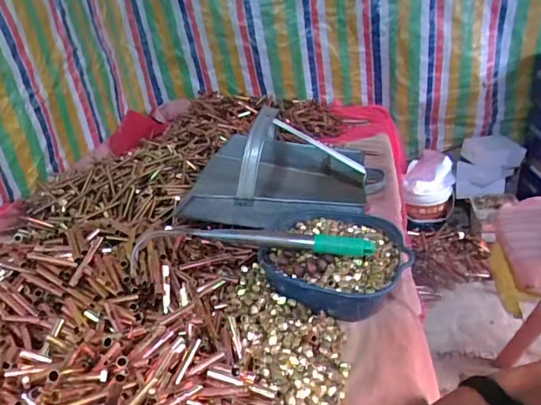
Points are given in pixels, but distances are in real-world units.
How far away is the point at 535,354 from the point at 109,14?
1695 mm

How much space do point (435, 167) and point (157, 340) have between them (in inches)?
57.78

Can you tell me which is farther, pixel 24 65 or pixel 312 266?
pixel 24 65

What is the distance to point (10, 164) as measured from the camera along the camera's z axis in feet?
3.797

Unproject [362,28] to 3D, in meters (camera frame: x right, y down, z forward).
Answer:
(0.354, -0.670, 1.642)

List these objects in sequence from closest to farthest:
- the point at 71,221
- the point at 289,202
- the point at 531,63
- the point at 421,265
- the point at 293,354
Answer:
the point at 293,354, the point at 289,202, the point at 71,221, the point at 421,265, the point at 531,63

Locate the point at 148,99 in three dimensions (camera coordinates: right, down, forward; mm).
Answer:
(-497, -422, 1745)

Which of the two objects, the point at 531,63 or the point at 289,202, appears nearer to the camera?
the point at 289,202

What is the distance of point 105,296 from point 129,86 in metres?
1.238

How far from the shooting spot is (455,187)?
1667 mm

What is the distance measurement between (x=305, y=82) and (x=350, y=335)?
1.330 meters

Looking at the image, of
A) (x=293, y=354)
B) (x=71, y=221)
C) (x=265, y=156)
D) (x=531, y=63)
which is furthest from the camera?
(x=531, y=63)

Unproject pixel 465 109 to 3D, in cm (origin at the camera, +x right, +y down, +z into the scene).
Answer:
(82.4, -39.4, 180.5)

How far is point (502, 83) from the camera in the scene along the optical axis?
66.06 inches

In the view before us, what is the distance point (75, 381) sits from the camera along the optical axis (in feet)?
1.497

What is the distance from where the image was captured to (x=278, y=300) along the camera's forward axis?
24.98 inches

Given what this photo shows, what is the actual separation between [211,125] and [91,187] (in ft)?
1.340

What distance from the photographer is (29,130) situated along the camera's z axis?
1.205 meters

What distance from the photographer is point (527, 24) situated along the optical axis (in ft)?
5.165

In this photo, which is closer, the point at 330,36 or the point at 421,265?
the point at 421,265

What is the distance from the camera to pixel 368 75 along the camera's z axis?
1.685 meters

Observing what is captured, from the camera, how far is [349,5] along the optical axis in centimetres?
181.3

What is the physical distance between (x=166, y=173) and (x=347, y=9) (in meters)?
1.213
